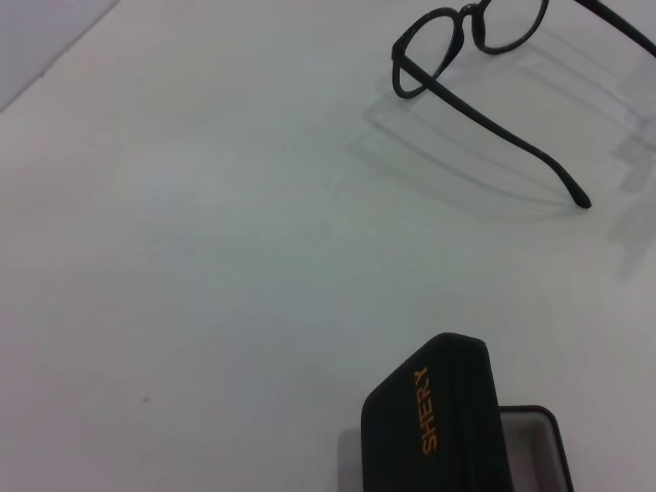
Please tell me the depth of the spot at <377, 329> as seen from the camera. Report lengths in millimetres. 305mm
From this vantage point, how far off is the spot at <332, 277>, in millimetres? 328mm
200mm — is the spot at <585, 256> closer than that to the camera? no
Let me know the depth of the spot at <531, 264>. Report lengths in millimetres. 328mm
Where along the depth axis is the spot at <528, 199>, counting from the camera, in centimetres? 35.8cm
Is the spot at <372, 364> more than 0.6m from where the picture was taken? no
